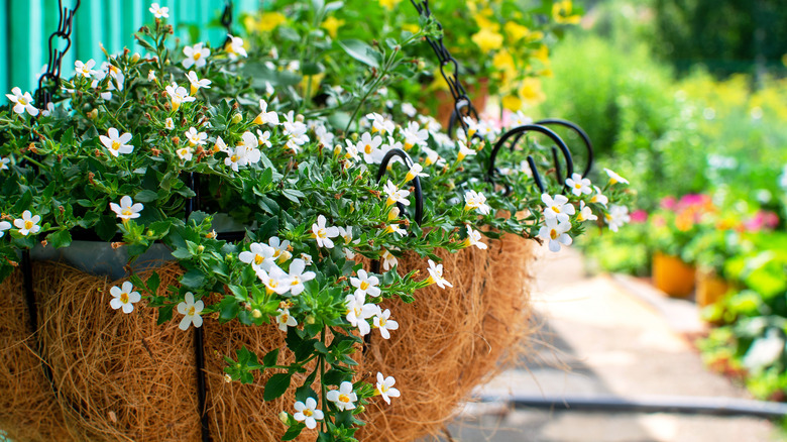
> How far does the camera sit from pixel 93,335?
a) 101 centimetres
b) 176 centimetres
c) 58 centimetres
d) 34 centimetres
a
> How far does the camera sit from the terracotta pot seen at 672,275?
a) 545 centimetres
b) 356 centimetres
b
> How far does the camera sit from pixel 7,304?
a) 104 centimetres
b) 69 centimetres
a
> How far does the camera sit from pixel 17,25?
a) 134 centimetres
b) 63 centimetres
c) 30 centimetres
d) 283 centimetres
a
> How far does the camera sit from pixel 398,342?
a) 370 centimetres
b) 245 centimetres
c) 108 centimetres
d) 162 centimetres
c
